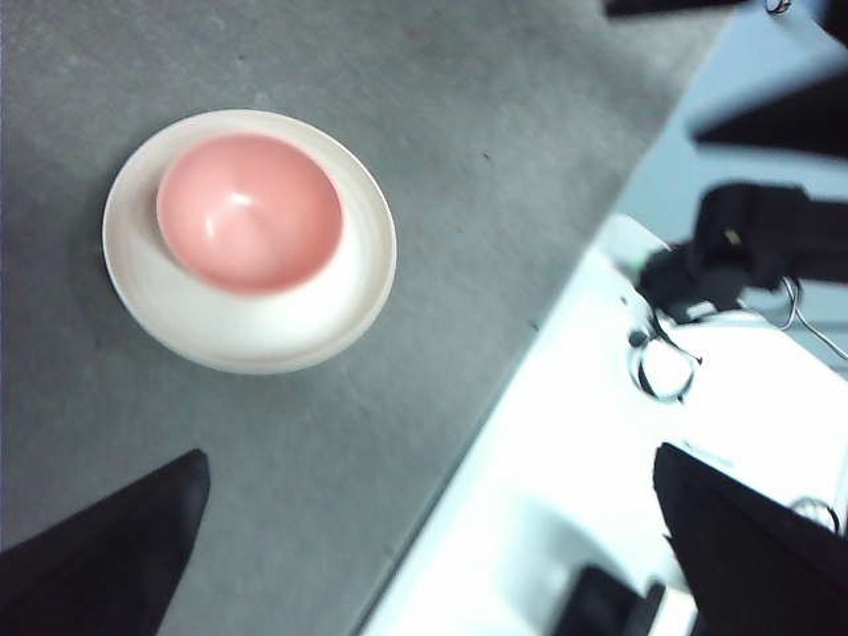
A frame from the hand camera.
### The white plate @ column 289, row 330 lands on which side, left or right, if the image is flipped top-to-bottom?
left

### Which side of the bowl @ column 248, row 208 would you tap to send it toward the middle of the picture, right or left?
left

